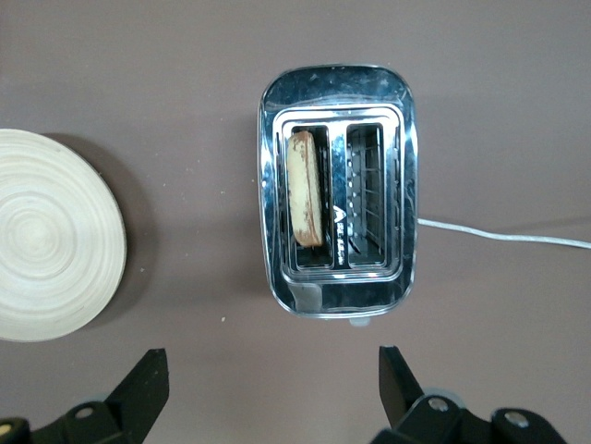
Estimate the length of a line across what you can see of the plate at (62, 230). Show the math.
Physical size ≈ 27.8 cm
Edges: (63, 145), (63, 335)
Size in pixels = 335 − 145 = 190 px
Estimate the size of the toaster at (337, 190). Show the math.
Physical size ≈ 24.4 cm
Edges: (337, 65), (337, 317)
Size in pixels = 317 − 65 = 252 px
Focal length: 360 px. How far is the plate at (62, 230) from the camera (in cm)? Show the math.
Depth = focal length × physical size / size in pixels = 360 × 27.8 / 190 = 52.7 cm
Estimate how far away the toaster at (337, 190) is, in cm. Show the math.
Depth = focal length × physical size / size in pixels = 360 × 24.4 / 252 = 34.9 cm
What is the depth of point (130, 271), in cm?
54.5
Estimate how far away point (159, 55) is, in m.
0.50
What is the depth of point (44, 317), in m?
0.53
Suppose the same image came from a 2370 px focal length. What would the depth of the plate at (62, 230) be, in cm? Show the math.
Depth = focal length × physical size / size in pixels = 2370 × 27.8 / 190 = 346.8 cm
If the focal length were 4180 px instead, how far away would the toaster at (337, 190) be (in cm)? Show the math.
Depth = focal length × physical size / size in pixels = 4180 × 24.4 / 252 = 404.7 cm
